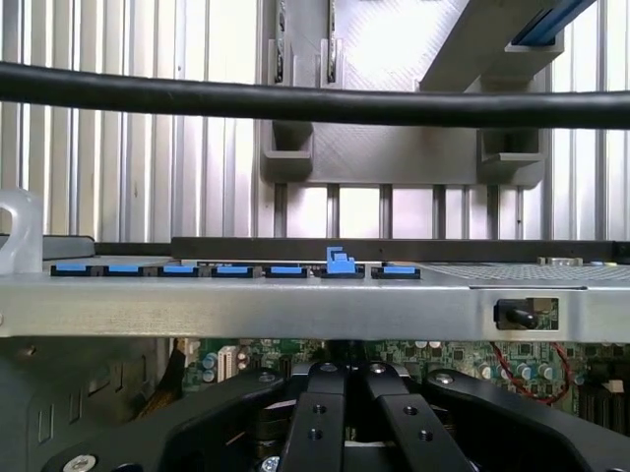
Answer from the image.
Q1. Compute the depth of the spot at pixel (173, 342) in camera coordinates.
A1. 24.6 cm

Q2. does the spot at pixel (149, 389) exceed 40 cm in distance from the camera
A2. no

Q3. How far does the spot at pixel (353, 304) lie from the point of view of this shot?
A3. 11.8 cm

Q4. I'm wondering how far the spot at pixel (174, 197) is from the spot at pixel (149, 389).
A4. 13.7 cm

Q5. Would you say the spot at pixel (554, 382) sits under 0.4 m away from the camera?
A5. yes

